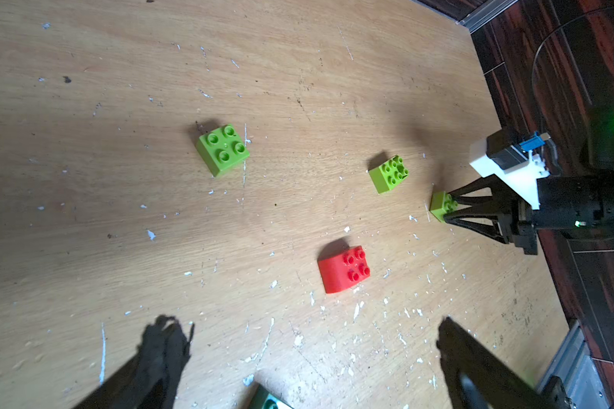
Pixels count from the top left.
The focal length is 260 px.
Operator: Numbering the items starting from the image's left edge, which gets number 1, the lime green lego brick located at (219, 147) or the red plastic brick located at (343, 270)?
Robot: the lime green lego brick
Operator: To approach the lime green lego brick located at (219, 147) from its side facing toward the gripper, should you come in from the left or right, in the camera's view?
Robot: right
Operator: With a dark bar growing down from the image's top, would the lime green lego brick located at (219, 147) stay uncovered longer than the red plastic brick located at (343, 270)?
Robot: no
Operator: Turn the image upside down: which of the lime green lego brick located at (219, 147) or the red plastic brick located at (343, 270) would now appear lower?
Robot: the lime green lego brick
